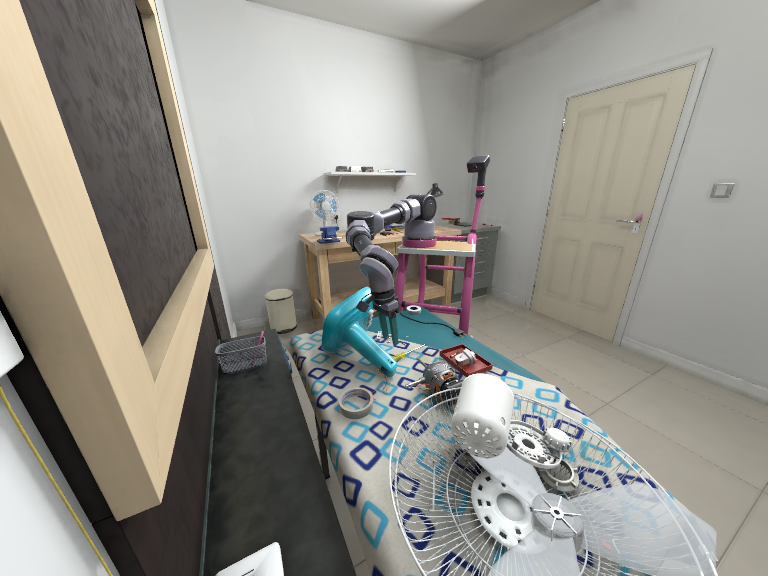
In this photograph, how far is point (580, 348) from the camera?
7.618ft

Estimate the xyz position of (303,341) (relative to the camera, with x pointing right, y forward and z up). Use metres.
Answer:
(-0.304, 1.045, -0.202)

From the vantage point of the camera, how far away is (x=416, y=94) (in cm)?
283.3

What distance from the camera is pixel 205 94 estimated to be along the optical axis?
2088 mm

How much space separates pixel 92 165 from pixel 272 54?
8.230 feet

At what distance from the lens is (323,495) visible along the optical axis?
0.641 m

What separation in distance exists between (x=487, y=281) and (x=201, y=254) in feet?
9.727

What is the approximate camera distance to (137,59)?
2.548ft

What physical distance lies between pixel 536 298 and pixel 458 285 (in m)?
0.822

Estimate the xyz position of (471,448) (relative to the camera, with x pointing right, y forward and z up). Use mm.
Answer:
(165, 523, -303)

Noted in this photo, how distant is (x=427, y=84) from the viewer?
285.6cm

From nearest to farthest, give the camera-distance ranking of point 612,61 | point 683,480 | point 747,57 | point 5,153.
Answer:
point 5,153
point 683,480
point 747,57
point 612,61

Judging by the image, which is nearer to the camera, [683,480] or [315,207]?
[683,480]

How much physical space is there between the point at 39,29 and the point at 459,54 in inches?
140.32

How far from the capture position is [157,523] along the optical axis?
0.392 metres

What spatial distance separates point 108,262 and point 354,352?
2.440 feet

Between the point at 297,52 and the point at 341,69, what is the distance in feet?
1.246

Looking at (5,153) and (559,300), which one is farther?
(559,300)

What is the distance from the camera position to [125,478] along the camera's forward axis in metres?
0.292

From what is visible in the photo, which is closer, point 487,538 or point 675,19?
point 487,538

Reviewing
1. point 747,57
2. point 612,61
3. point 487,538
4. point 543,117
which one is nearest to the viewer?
point 487,538

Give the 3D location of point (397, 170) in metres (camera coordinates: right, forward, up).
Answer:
(0.145, 2.980, 1.264)

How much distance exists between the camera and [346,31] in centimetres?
238.9
